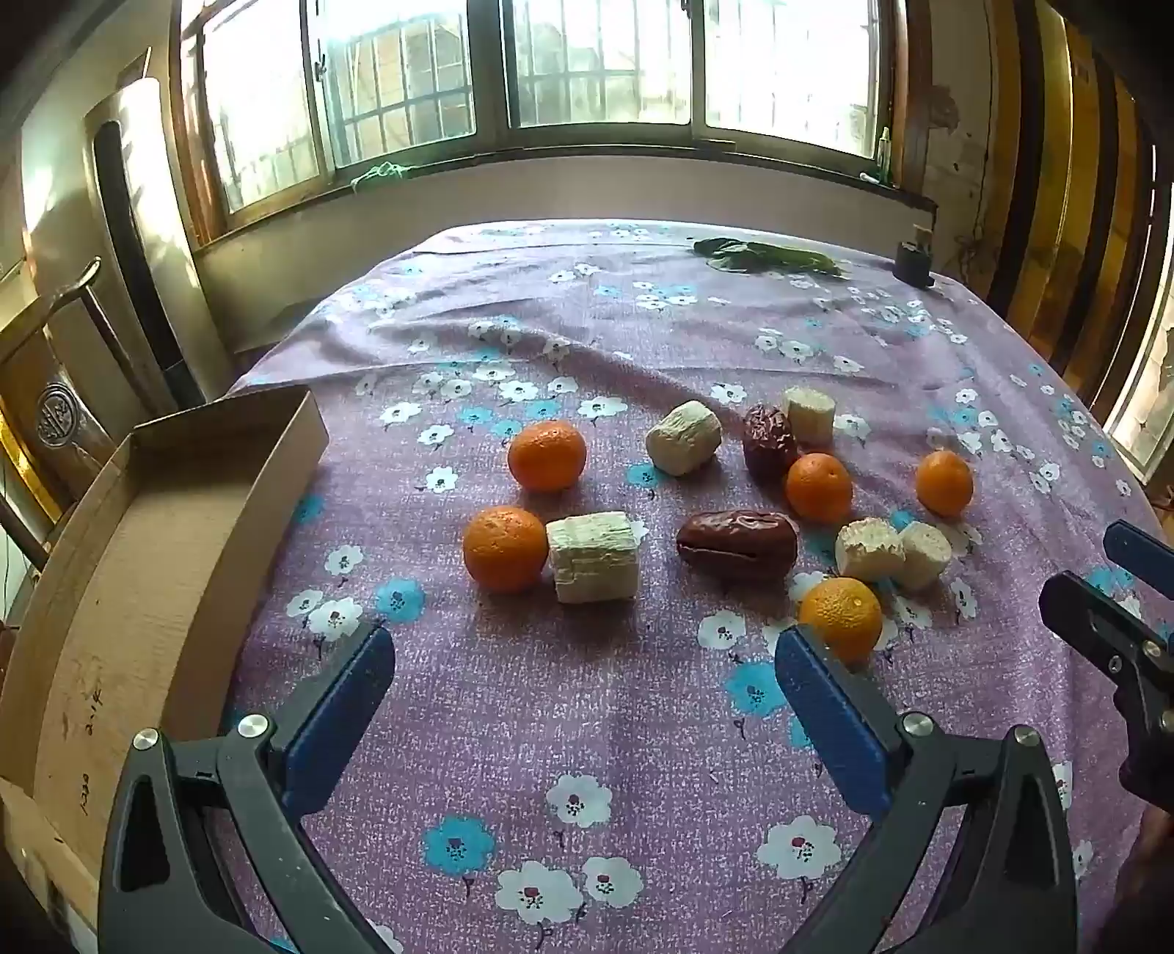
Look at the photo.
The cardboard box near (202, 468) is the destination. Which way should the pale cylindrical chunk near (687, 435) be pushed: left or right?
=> Left
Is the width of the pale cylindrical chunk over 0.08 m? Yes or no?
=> No
